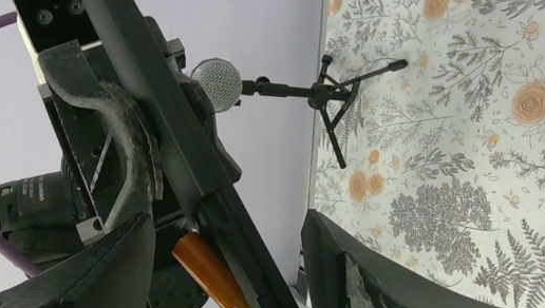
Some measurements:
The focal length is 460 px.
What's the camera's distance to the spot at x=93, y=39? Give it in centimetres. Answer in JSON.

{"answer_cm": 25.4}

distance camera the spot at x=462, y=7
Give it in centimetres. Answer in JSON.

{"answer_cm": 53.2}

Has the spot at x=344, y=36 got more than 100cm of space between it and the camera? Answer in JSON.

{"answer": false}

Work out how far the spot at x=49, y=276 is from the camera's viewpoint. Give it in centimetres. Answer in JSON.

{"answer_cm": 8.9}

